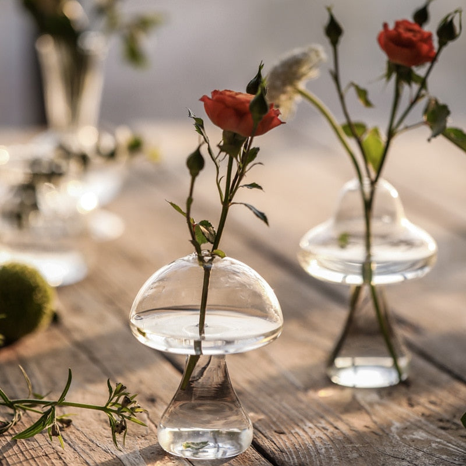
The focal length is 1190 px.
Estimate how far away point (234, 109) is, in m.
0.581
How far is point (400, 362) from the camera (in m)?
0.763
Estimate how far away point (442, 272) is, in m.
0.973
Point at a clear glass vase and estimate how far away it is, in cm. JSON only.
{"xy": [367, 279], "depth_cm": 72.6}
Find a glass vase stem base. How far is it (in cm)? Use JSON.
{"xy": [206, 416], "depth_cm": 63.9}
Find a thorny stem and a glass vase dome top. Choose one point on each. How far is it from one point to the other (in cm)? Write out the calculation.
Thorny stem: at (206, 275), depth ~ 62.9 cm
Glass vase dome top: at (224, 313), depth ~ 62.5 cm
Difference in the image plane ~ 2.2 cm
Depth difference = 62.9 - 62.5 = 0.4 cm
Straight-line distance = sqrt(difference in the image plane**2 + depth difference**2) = sqrt(2.2**2 + 0.4**2) = 2.2 cm
